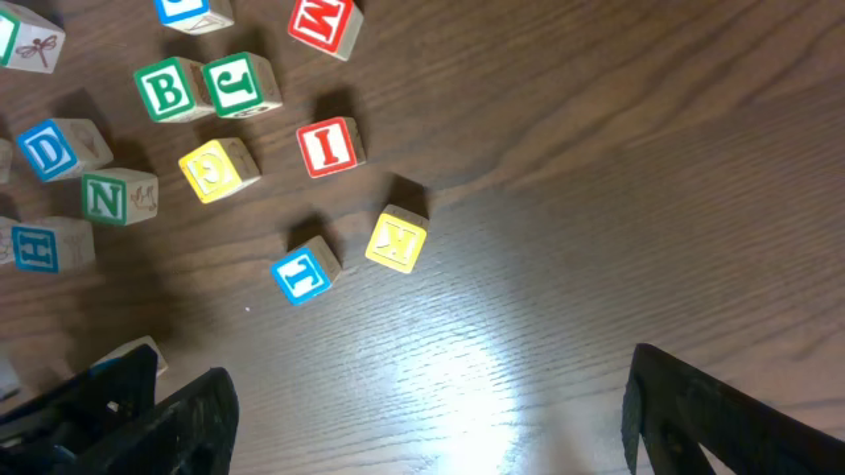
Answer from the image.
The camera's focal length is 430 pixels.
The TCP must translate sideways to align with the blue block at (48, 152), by 9 inches to the left.
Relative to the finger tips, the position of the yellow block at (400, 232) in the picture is higher.
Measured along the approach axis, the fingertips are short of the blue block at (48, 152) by 7 inches.
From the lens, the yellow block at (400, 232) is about 10 inches away.
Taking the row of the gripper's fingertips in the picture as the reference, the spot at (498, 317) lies above it.
